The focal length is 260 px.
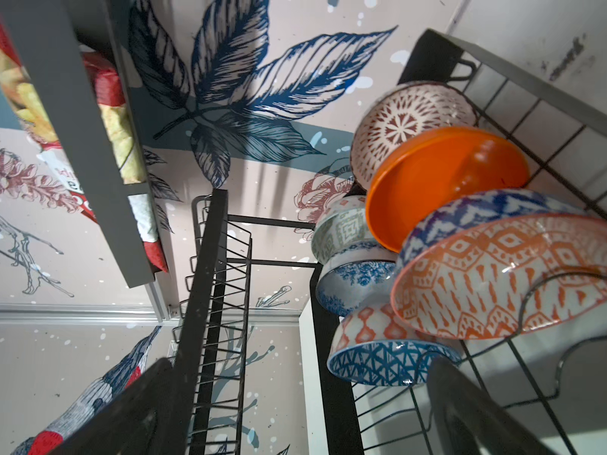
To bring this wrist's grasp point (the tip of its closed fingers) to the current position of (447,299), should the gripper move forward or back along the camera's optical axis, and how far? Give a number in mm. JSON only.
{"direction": "forward", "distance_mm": 104}

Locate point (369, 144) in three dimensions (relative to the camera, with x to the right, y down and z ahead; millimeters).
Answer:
(64, -75, 247)

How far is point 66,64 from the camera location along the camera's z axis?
0.18 meters

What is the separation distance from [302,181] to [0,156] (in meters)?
0.50

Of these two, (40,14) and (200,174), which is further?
(200,174)

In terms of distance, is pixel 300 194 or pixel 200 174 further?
pixel 300 194

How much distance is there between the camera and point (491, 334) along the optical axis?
0.19 metres

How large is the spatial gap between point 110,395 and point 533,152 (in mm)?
931

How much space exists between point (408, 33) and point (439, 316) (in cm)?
32.6

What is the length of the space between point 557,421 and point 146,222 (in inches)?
15.69

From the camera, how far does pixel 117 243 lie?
12.57 inches

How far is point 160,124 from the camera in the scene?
396 millimetres

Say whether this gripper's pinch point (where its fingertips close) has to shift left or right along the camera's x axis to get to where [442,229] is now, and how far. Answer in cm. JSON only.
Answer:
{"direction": "right", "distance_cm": 7.4}

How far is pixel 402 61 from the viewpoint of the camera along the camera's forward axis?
0.35 m

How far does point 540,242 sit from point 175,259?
0.67 m

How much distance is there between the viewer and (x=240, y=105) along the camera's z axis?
1.256 ft

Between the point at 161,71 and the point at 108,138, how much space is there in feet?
0.55

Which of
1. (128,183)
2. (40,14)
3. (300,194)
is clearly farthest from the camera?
(300,194)

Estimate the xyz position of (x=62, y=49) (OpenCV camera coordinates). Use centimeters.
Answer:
(-16.9, -11.7, 17.6)

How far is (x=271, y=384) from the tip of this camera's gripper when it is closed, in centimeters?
77.2

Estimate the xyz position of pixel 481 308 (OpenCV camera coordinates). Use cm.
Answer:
(13.4, 5.7, 19.4)

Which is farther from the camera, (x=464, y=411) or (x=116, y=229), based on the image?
(x=116, y=229)

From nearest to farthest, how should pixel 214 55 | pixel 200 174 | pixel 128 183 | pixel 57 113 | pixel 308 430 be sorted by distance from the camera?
pixel 57 113 < pixel 128 183 < pixel 214 55 < pixel 200 174 < pixel 308 430

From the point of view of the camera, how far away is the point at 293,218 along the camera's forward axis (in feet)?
1.85

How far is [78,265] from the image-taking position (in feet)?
2.01

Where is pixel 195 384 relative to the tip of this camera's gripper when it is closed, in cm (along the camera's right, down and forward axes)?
(-7.1, 4.9, 7.6)

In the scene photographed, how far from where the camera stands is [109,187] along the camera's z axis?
10.31 inches
